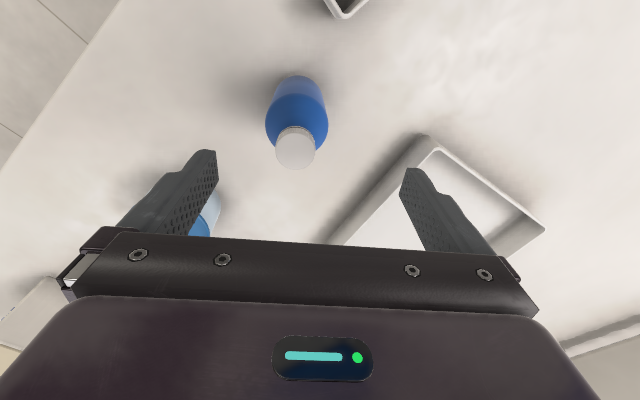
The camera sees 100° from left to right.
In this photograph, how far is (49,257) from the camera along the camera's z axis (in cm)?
47.1

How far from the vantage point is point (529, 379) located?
52 millimetres

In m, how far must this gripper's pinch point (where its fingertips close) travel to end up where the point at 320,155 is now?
0.232

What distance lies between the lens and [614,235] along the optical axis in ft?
1.673

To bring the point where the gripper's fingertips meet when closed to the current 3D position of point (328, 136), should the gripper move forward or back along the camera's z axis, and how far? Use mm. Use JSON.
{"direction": "forward", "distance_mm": 211}

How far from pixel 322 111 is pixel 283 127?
43mm

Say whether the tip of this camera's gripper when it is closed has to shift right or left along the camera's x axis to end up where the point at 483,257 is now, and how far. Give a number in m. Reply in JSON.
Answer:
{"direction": "right", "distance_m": 0.054}

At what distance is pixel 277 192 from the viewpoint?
0.420 meters

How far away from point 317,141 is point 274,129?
40 mm

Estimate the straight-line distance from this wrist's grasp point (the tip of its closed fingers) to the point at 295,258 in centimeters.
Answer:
9.6

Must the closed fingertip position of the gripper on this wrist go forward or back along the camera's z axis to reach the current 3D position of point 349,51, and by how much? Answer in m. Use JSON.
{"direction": "forward", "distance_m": 0.155}

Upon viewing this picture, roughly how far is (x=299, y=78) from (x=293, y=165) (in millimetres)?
142

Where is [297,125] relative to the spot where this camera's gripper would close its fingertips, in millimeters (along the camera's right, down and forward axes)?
(-14, -47, 64)

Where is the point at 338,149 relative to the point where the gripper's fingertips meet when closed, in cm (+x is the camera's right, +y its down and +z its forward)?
(3.1, -5.6, 22.3)

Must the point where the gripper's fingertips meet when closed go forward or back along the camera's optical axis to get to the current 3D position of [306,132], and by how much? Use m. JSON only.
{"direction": "forward", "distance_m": 0.050}

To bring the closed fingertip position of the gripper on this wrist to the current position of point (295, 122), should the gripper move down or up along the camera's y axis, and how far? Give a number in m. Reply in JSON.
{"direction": "up", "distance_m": 0.050}

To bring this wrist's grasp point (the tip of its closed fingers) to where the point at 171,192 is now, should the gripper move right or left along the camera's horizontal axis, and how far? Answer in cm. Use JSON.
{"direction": "left", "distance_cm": 5.8}

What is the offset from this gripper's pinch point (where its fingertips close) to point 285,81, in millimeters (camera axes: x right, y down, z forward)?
(-35, -119, 145)

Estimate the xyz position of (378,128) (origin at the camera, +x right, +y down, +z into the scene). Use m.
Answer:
(0.080, -0.098, 0.371)

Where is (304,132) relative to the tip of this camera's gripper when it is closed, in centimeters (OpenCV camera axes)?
(-0.8, -3.7, 4.8)
